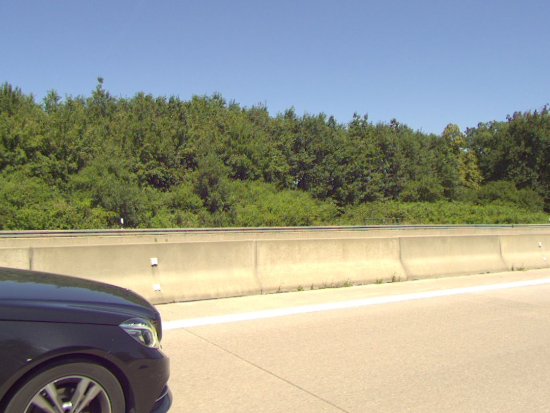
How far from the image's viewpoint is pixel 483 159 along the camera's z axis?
82.3m

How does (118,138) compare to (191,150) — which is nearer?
(118,138)

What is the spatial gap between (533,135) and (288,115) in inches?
1438

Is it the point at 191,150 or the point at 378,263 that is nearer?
the point at 378,263

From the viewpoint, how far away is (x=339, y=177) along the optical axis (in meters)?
68.8

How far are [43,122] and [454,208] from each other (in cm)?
3749

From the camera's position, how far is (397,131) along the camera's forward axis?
79.6 meters

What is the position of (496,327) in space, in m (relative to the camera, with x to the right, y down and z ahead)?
(2.62, 1.38, 6.38)

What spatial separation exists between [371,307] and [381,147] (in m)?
69.7

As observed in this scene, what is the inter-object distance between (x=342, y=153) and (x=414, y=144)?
18.0m

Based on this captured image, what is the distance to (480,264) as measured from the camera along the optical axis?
465 inches

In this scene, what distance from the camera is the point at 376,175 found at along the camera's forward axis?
71285 mm

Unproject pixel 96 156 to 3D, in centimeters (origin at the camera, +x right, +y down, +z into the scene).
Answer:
(-1309, -355, 3542)

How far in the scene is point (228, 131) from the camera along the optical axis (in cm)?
4589

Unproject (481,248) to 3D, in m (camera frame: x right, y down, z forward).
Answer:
(4.68, 0.92, 12.18)

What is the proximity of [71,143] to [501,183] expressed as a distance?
5915 centimetres

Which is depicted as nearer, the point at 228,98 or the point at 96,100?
the point at 96,100

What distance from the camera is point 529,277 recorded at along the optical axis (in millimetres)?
10763

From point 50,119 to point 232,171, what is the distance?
1541 centimetres

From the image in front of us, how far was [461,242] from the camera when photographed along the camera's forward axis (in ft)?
38.5

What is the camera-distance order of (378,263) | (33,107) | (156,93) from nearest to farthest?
(378,263), (33,107), (156,93)

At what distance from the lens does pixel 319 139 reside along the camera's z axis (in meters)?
67.0

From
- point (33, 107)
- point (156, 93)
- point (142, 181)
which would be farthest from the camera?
point (156, 93)
